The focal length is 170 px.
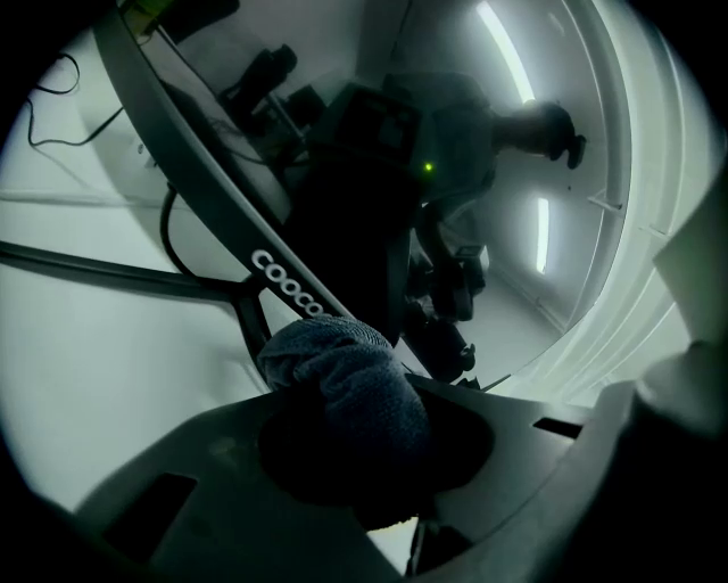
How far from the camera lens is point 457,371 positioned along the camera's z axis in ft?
3.727

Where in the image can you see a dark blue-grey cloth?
(348, 383)
